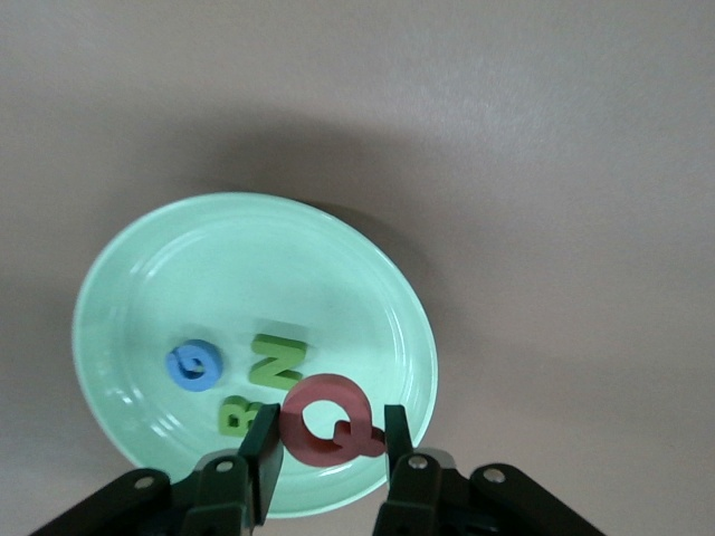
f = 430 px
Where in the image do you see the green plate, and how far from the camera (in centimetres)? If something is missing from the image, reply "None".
(x=222, y=257), 23.6 centimeters
